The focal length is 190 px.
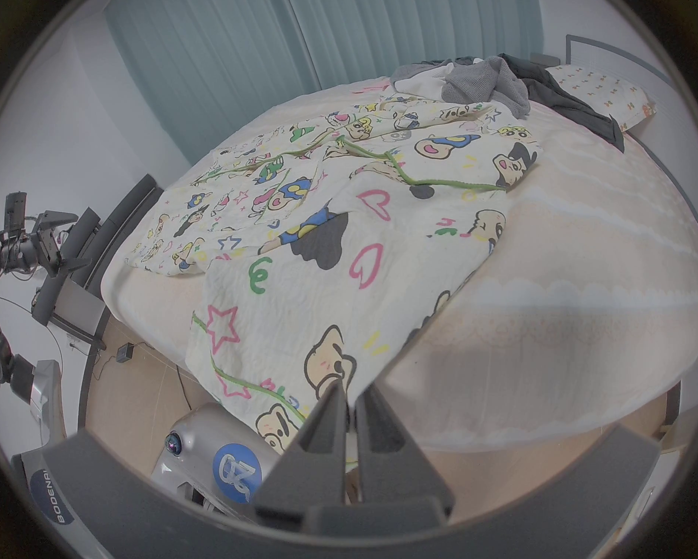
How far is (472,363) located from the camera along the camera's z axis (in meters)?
0.07

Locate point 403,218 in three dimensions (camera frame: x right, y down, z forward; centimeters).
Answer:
(3.2, -3.6, 11.0)

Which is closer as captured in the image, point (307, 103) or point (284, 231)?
point (284, 231)

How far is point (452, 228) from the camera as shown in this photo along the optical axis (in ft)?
0.33

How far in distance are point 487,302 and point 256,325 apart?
0.12 metres

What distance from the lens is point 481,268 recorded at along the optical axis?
0.302 ft

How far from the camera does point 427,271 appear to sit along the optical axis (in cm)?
9.1

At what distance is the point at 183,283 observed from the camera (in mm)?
151

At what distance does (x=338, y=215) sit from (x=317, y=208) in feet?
0.10

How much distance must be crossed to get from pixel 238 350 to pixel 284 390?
0.04 meters

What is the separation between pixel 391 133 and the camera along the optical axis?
20.0 cm

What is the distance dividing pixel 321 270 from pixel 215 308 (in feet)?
0.22

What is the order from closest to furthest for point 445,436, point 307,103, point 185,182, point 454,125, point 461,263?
point 445,436
point 461,263
point 454,125
point 185,182
point 307,103

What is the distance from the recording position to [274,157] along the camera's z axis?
23.6cm

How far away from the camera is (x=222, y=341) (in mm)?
95

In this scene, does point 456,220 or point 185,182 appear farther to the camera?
point 185,182

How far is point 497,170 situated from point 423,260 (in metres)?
0.10

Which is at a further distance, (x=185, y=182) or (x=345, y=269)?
(x=185, y=182)

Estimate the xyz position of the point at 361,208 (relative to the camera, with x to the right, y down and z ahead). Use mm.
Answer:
(7, -40, 106)

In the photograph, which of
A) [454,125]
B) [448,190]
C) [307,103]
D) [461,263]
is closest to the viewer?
[461,263]

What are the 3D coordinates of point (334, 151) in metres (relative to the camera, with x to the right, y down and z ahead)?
(-0.014, -0.134, 0.179)

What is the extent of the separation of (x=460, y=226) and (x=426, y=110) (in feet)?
0.76

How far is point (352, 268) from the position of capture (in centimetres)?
9.5
